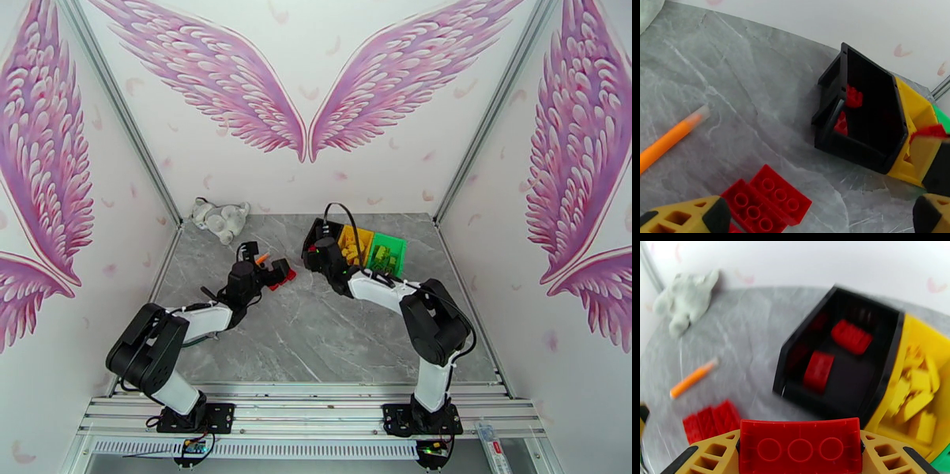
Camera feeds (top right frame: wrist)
Would the gripper have to move left or right to meet the orange marker at pixel (663, 145)? Tell me briefly.
=> The answer is left.
